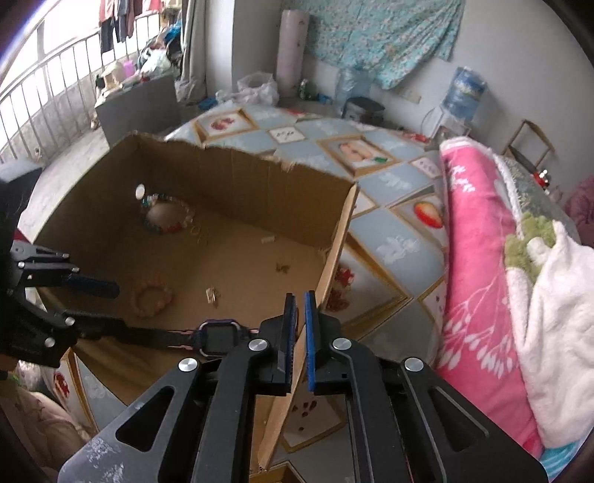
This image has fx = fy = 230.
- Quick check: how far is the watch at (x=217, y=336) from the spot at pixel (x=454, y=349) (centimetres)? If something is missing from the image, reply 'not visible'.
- About 26.2 cm, straight-line.
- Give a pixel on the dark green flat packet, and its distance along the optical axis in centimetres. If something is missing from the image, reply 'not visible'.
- not visible
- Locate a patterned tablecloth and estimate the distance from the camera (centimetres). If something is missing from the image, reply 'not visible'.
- (x=394, y=238), 28.9 cm
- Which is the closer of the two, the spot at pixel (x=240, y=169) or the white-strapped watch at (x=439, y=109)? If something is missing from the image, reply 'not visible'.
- not visible
